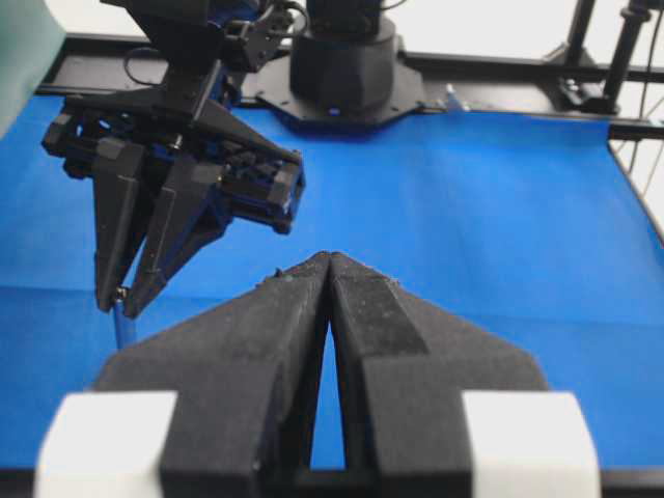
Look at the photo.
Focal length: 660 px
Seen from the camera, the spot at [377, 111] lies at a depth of 75.6 centimeters.
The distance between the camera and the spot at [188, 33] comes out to 32.4 centimeters.
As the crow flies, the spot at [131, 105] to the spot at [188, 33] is 4.5 centimeters.
